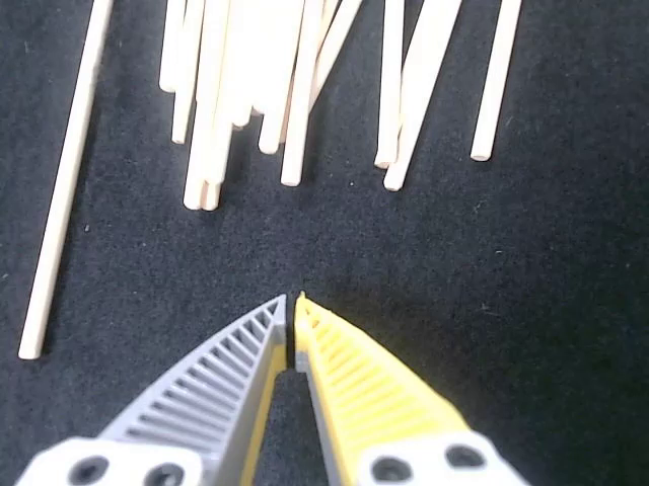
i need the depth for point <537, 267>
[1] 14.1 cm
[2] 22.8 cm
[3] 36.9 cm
[1] 14.1 cm
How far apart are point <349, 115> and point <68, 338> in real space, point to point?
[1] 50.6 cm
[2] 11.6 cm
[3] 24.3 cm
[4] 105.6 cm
[2] 11.6 cm
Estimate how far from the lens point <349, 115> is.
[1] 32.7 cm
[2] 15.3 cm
[2] 15.3 cm
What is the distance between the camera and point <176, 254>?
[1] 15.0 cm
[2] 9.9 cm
[1] 15.0 cm
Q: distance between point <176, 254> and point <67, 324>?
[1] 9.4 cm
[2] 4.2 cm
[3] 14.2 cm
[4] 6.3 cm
[2] 4.2 cm
